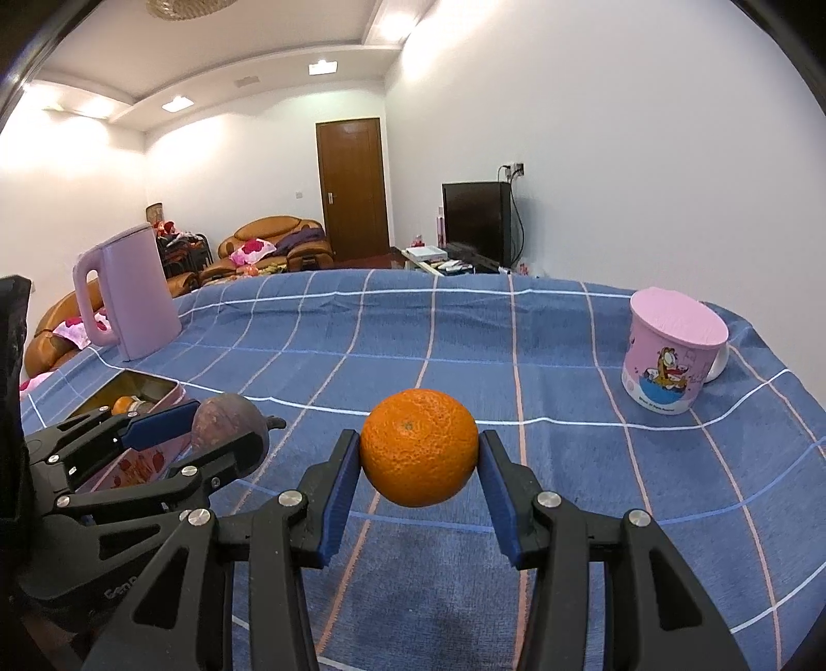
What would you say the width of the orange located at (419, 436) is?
0.042m
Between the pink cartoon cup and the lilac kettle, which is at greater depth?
the lilac kettle
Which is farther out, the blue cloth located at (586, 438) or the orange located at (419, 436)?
the blue cloth
